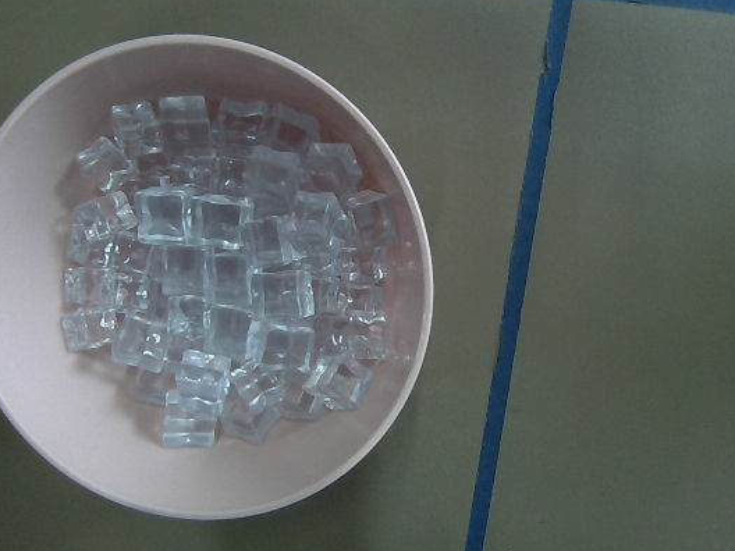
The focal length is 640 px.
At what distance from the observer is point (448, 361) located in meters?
0.355

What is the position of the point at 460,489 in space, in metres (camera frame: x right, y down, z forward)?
(0.053, 0.121, 0.364)

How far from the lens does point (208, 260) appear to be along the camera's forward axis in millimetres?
310

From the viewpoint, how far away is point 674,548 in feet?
1.159

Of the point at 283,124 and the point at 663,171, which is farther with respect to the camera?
the point at 663,171

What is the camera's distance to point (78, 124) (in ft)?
0.970

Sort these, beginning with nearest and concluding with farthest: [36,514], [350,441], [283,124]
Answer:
[350,441], [283,124], [36,514]

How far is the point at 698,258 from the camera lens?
0.332 m

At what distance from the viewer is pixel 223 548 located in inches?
15.21

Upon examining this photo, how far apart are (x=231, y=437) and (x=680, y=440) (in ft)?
0.786

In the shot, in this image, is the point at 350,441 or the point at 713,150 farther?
the point at 713,150

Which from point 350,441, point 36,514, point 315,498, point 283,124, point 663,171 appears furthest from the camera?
point 36,514

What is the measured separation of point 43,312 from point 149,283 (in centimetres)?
5.3

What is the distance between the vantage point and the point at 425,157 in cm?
34.3

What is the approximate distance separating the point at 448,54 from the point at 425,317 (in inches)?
6.13

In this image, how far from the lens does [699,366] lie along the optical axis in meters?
0.339

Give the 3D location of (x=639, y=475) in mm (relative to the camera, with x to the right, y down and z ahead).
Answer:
(151, 111, 351)

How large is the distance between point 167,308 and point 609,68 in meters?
0.253

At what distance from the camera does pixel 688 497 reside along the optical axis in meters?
0.349

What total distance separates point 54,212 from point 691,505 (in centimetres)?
36.8

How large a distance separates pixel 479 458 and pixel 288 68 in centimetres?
23.2

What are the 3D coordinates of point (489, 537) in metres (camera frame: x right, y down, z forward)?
(0.070, 0.150, 0.366)
